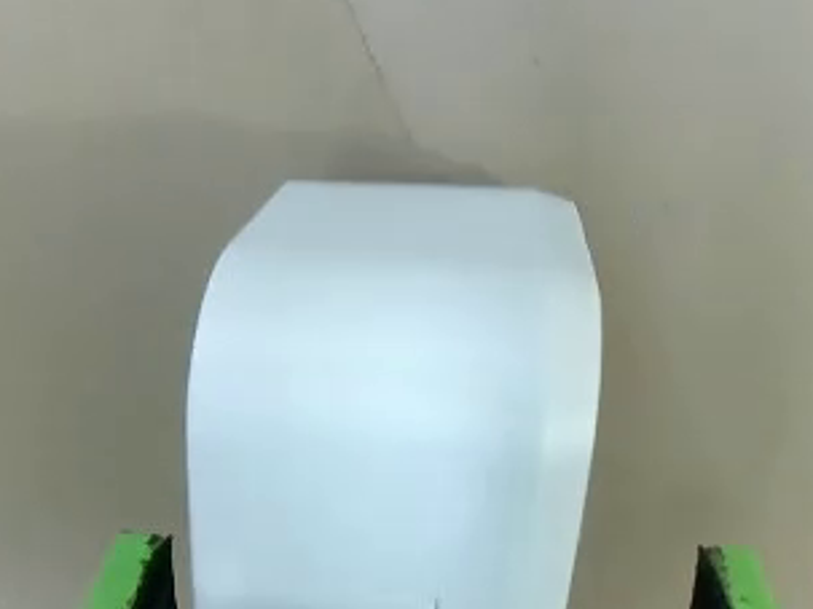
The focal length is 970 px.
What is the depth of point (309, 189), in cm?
15.3
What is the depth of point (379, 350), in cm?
11.1
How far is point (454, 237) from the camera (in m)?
0.13
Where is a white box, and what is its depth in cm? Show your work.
Location: (398, 435)
Edge pixels: (189, 533), (578, 533)
Span in the image = 578 − 189 = 389 px
Actual span ≈ 4.8 cm
Depth = focal length × actual span ÷ span in the image = 970 × 4.8 ÷ 389 = 12.0 cm
